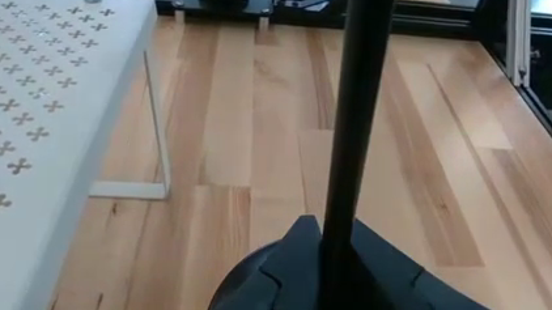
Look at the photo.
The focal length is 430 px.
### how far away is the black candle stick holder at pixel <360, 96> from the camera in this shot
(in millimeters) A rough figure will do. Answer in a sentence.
The depth of the black candle stick holder at pixel <360, 96> is 67 millimeters.

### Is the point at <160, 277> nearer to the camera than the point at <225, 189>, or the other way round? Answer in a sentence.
Of the point at <225, 189> and the point at <160, 277>, nearest the camera position is the point at <160, 277>.

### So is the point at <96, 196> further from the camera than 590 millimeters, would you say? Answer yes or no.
No.

